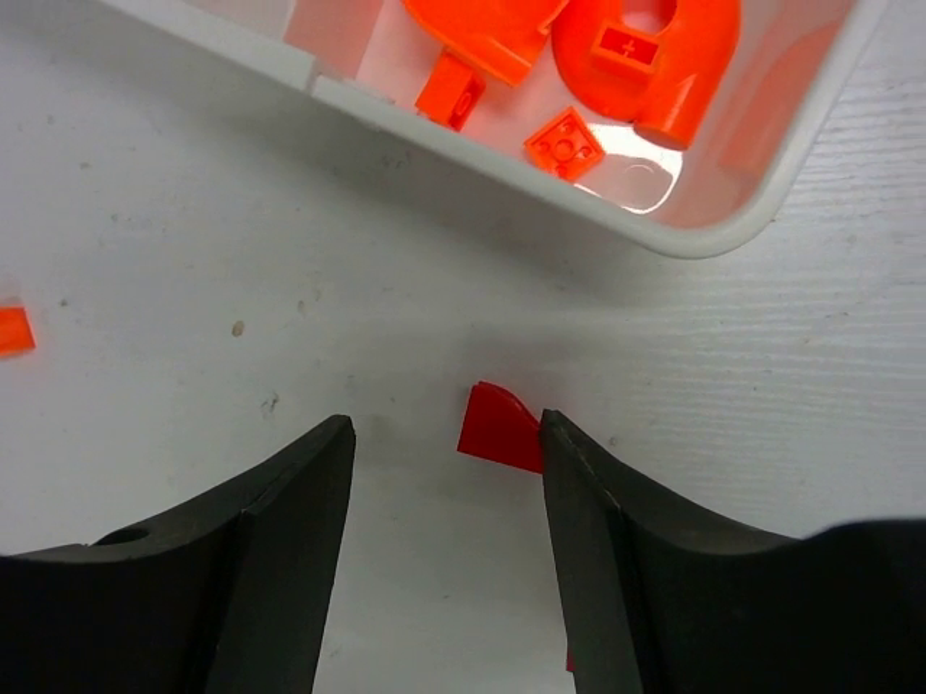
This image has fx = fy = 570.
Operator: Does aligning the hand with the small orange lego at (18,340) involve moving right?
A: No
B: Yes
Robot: A: No
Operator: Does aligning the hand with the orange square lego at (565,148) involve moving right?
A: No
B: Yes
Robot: B: Yes
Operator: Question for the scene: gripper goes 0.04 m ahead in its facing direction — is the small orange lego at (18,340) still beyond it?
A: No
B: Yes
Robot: B: Yes
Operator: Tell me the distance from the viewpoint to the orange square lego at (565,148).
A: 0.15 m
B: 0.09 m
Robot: A: 0.15 m
